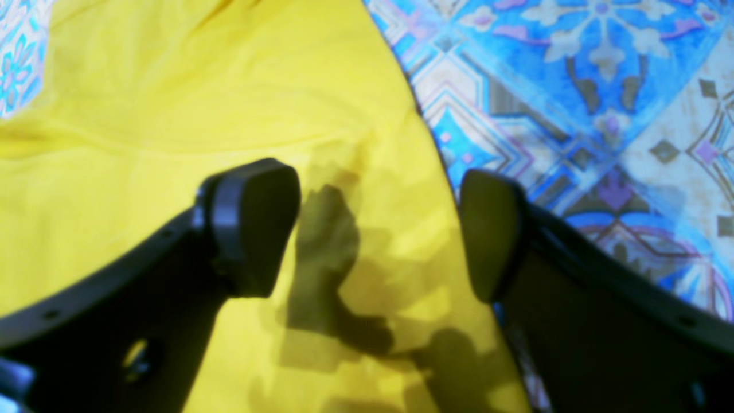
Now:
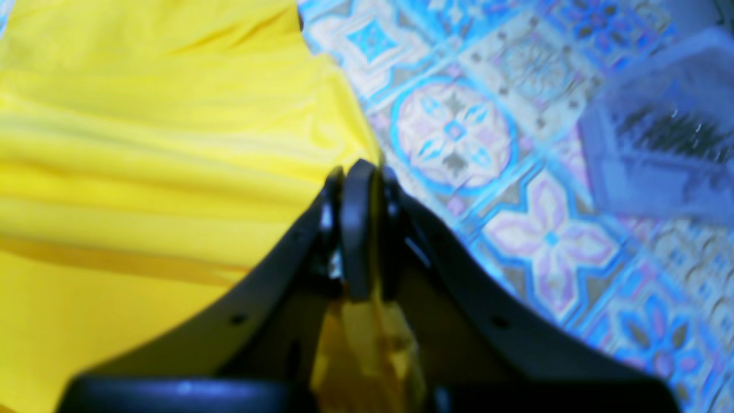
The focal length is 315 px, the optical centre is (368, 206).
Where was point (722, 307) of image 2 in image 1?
out of view
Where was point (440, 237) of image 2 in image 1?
on the gripper
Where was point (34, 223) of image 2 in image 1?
out of view
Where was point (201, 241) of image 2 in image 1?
out of view
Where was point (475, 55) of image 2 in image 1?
[661, 148]
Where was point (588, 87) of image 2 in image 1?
out of view
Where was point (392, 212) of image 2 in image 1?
on the gripper
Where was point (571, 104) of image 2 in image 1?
out of view
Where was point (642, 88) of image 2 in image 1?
out of view
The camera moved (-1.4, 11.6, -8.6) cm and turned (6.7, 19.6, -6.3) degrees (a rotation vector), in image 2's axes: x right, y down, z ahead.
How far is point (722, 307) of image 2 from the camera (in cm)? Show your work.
Same point in image 1: out of view, so can't triangulate
Depth ≈ 19.2 cm
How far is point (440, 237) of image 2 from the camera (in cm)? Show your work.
Same point in image 1: it moves with the camera, so can't triangulate
Depth ≈ 8.1 cm
